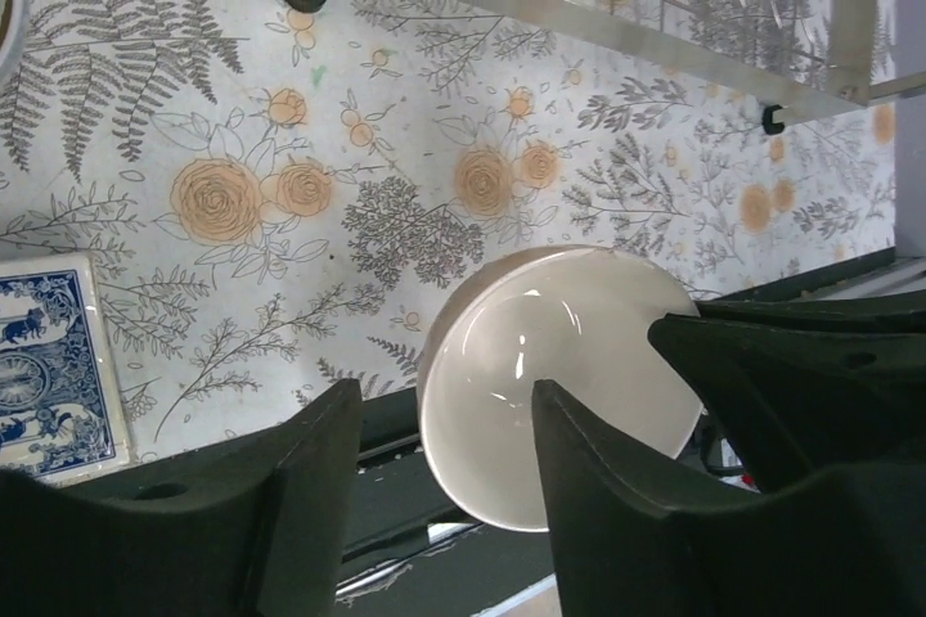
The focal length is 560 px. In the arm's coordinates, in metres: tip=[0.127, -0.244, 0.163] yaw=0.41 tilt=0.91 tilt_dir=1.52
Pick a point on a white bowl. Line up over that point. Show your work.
White bowl: pixel (548, 318)
Where the gripper would land: (303, 327)
Offset right in the picture ~ 0.076 m
Offset up in the picture ~ 0.010 m
Picture right, in the arm's axes = (cos(yaw), sin(yaw)) = (cos(0.41), sin(0.41)) = (0.917, 0.399)
Picture up, in the arm's axes = (-sin(yaw), cos(yaw)) = (-0.399, 0.917)
Move = offset right * picture right + offset up * picture up = 0.076 * (0.917, 0.399) + 0.010 * (-0.399, 0.917) = (0.066, 0.039) m
Goal = tip + move = (0.127, -0.244) + (0.066, 0.039) = (0.193, -0.205) m
Length of the move = sqrt(0.066**2 + 0.039**2) = 0.077 m
Lined up already (within 0.02 m)? 0.077 >= 0.02, so no
